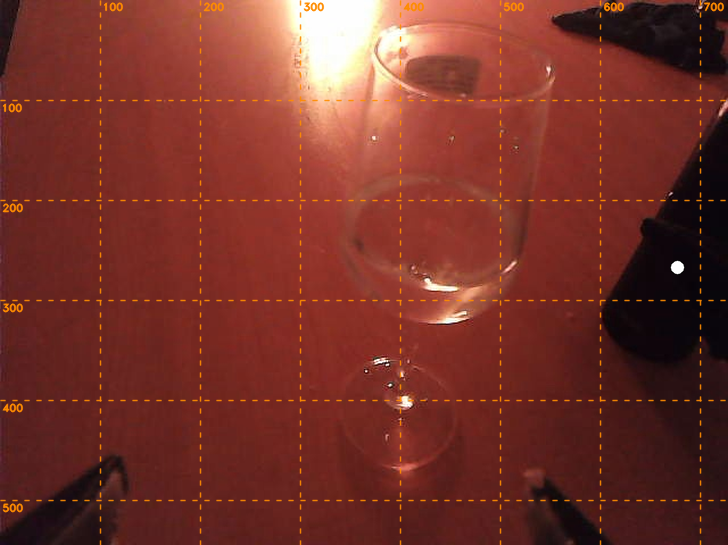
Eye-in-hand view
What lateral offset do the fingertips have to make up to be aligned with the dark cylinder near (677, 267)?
18.7 centimeters right.

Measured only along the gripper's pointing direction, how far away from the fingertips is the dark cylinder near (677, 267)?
20.8 centimeters.

